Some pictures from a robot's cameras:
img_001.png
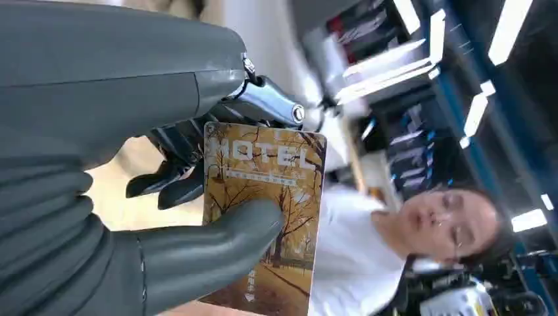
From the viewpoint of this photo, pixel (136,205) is 399 millimeters away.
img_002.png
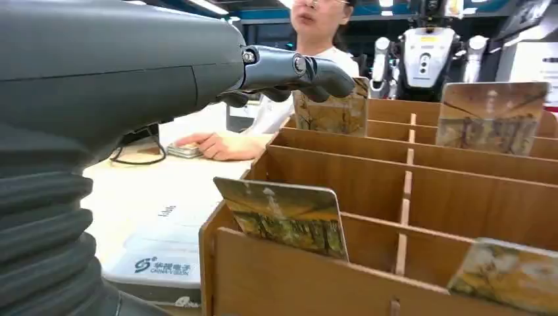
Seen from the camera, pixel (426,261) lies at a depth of 139 millimeters.
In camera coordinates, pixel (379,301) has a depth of 123 millimeters.
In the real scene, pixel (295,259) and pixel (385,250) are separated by 49 millimeters, point to point.
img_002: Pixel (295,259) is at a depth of 135 millimeters.
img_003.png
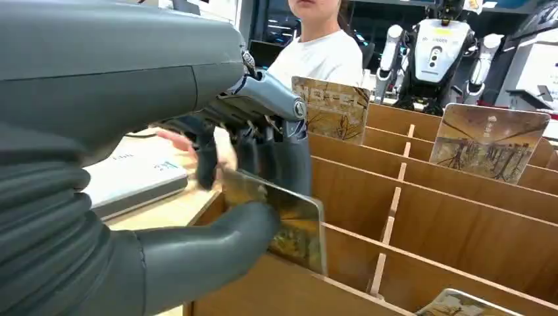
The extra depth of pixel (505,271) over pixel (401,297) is 23 millimeters.
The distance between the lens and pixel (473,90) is 1645 millimeters.
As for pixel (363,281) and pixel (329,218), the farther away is pixel (329,218).
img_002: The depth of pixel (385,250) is 146 millimeters.
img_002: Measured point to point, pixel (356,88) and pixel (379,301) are 125 millimeters apart.
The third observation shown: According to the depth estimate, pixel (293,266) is 133 millimeters from the camera.
